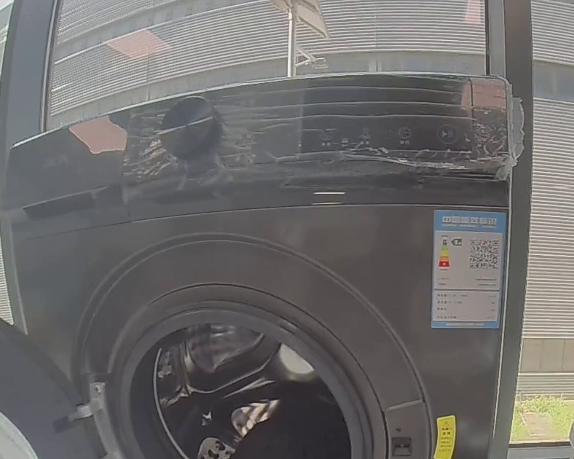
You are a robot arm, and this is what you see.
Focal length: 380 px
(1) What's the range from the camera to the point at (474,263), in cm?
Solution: 31.6
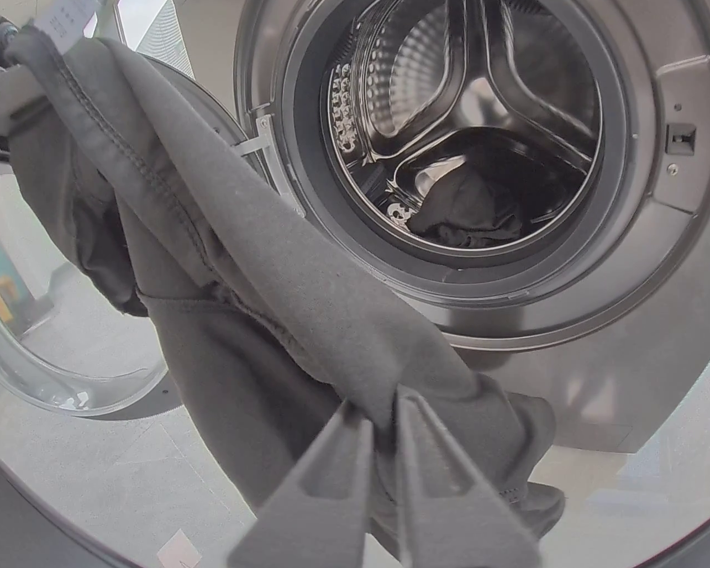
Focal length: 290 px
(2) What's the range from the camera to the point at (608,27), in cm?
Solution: 8.8
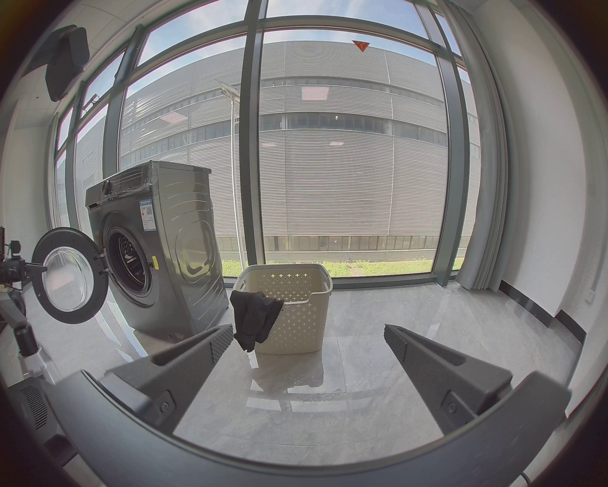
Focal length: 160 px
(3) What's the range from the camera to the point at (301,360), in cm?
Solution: 63.7
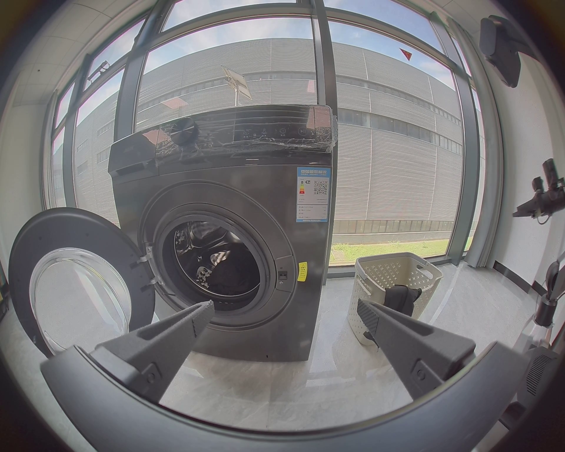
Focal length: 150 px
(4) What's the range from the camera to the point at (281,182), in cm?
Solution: 28.9
